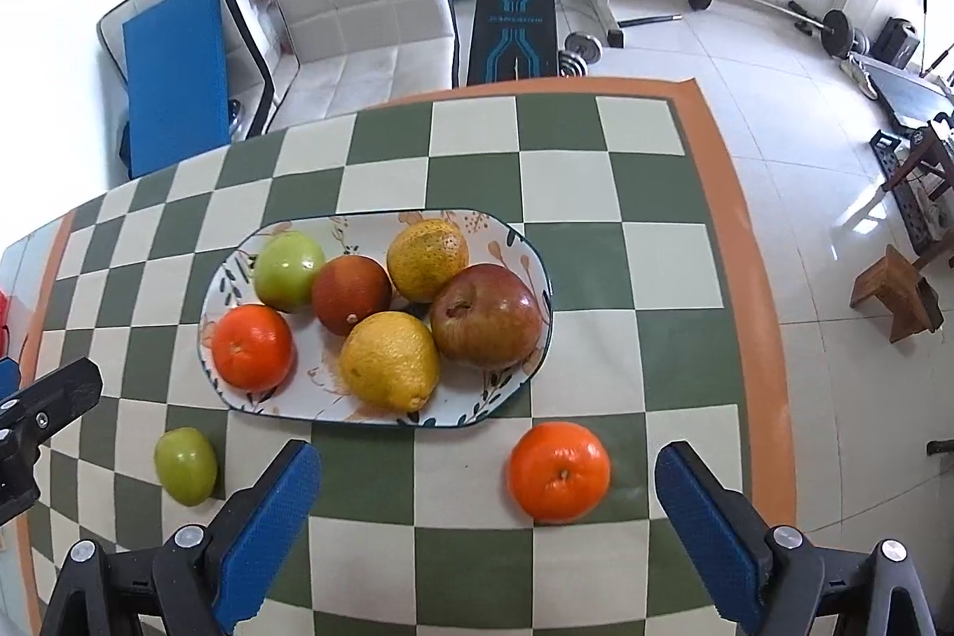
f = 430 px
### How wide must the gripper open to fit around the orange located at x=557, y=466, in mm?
The span of the orange located at x=557, y=466 from edge to edge is 59 millimetres.

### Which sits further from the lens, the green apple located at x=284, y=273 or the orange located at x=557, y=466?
Depth comparison of the orange located at x=557, y=466 and the green apple located at x=284, y=273: the farther is the green apple.

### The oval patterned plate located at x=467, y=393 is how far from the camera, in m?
Measured from the camera, the oval patterned plate located at x=467, y=393 is 0.278 metres away.

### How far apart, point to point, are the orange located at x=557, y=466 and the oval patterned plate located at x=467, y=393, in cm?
Between the orange located at x=557, y=466 and the oval patterned plate located at x=467, y=393, the distance is 7.9 centimetres.

